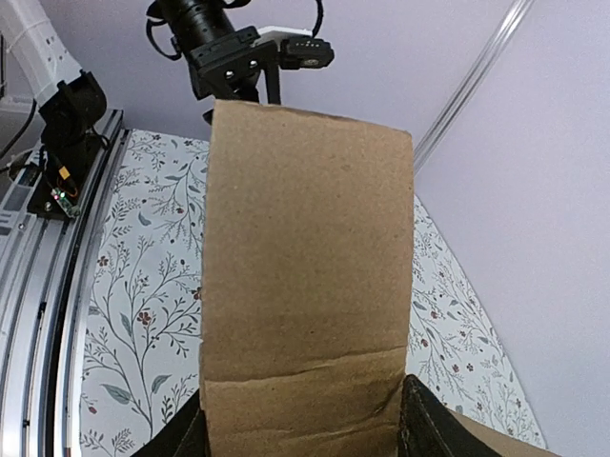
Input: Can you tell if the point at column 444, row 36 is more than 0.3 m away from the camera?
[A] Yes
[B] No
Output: [A]
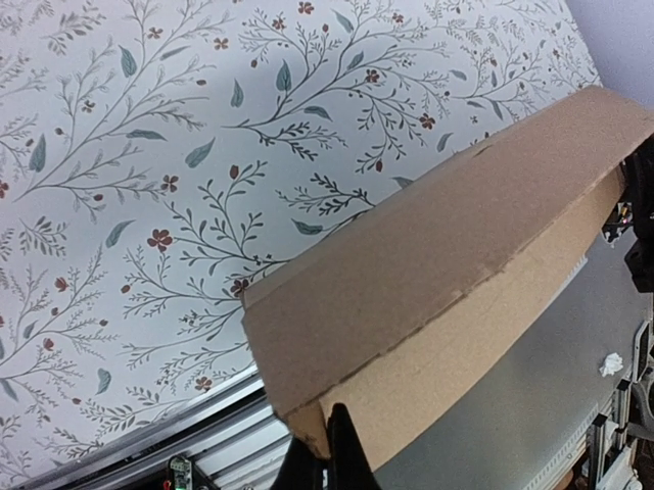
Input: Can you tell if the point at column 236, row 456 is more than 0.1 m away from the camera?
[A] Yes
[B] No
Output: [A]
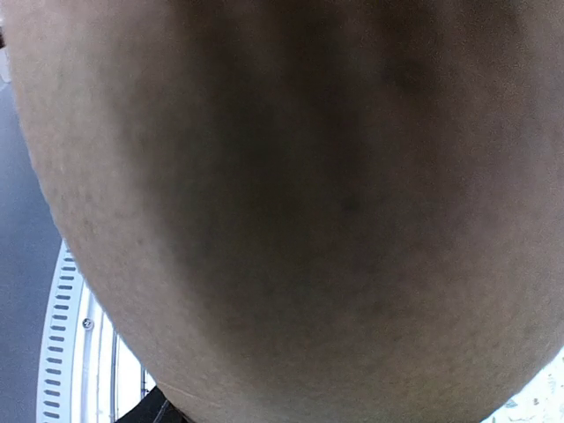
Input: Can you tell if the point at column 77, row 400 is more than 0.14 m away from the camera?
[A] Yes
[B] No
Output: [A]
